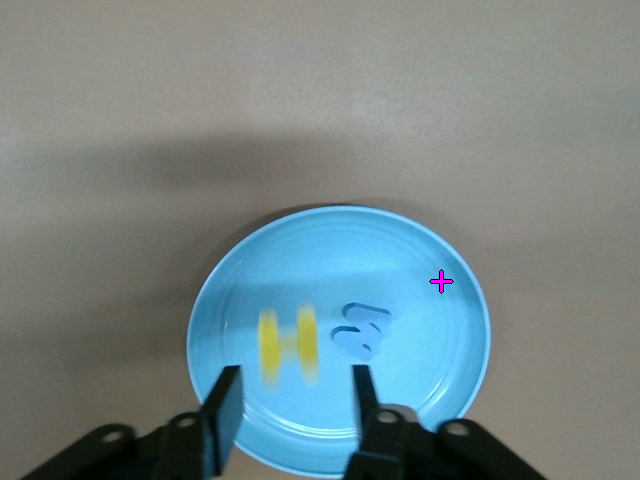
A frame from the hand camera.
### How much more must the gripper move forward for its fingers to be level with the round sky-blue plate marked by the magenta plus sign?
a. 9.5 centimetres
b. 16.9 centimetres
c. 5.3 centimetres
a

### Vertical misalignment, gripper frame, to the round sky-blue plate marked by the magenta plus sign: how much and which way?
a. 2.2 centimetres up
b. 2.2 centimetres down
a

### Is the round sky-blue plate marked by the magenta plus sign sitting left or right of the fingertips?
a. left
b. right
b

